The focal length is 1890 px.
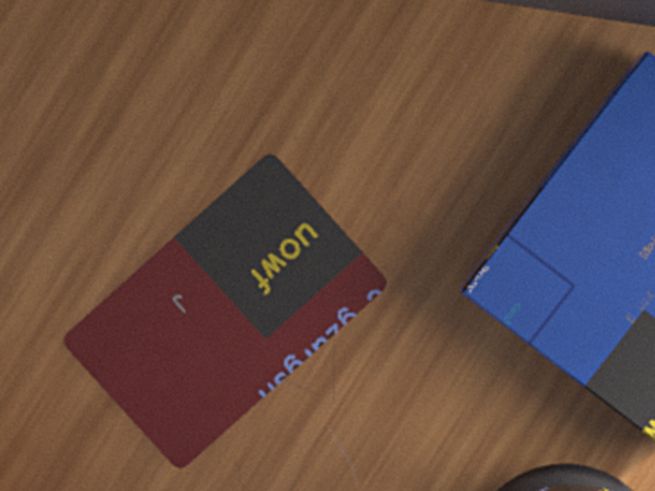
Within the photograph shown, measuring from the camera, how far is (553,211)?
0.538 m

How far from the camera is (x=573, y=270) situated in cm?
53.8

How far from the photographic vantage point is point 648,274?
537 mm

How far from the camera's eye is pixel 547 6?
1.805ft

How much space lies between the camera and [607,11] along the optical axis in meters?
0.539

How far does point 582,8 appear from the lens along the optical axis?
54.0 cm

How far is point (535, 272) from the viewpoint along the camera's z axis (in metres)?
0.539

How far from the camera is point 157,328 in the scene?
57.3 cm
